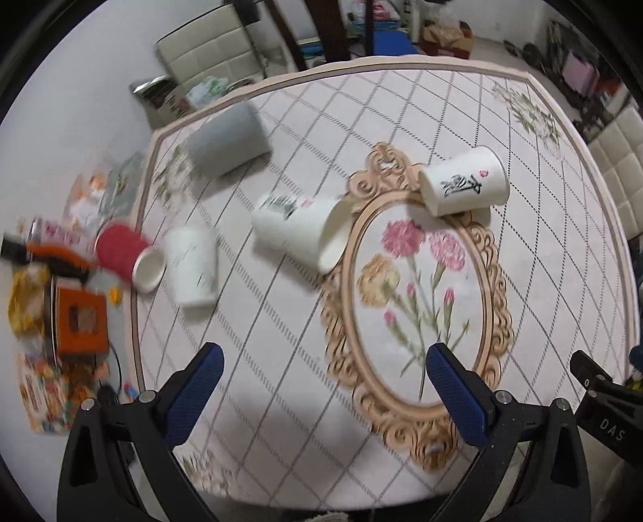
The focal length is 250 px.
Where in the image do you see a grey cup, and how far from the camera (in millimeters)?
(226,143), 260 millimeters

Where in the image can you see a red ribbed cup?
[124, 255]

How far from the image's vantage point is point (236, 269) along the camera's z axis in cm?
28.9

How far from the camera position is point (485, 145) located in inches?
10.42

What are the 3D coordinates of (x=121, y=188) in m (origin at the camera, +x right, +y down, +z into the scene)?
(-0.435, -0.179, 0.378)

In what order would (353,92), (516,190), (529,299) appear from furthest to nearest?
1. (353,92)
2. (516,190)
3. (529,299)

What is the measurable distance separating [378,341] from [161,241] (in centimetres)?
34.4

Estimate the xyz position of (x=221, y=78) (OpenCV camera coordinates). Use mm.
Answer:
(-447, -849, 765)

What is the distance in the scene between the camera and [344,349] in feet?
0.816

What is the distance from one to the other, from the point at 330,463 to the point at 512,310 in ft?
0.901

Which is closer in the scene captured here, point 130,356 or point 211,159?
point 211,159

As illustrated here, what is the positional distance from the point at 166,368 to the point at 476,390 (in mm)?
363

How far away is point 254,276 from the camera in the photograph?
0.930 ft

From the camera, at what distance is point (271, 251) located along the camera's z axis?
286 millimetres

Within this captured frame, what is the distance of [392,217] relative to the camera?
0.879ft

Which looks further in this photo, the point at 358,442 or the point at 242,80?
the point at 242,80

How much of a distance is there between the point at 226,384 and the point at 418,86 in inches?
20.92

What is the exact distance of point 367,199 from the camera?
10.93 inches

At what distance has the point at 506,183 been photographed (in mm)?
189
